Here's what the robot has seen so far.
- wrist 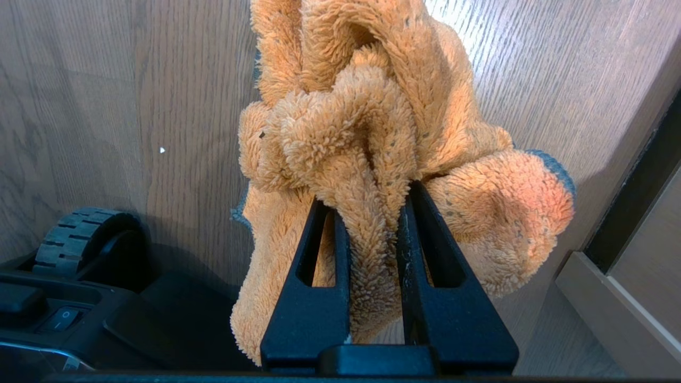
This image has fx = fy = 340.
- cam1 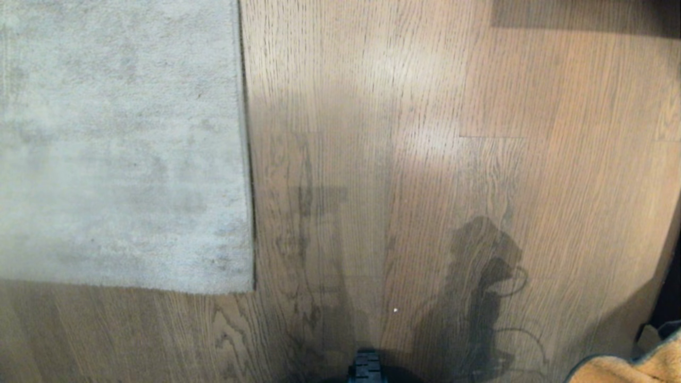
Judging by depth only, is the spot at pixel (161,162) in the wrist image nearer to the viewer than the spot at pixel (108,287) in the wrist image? no
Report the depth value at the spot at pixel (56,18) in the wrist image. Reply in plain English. Looks like 39.3 cm.
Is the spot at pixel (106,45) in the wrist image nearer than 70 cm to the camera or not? yes
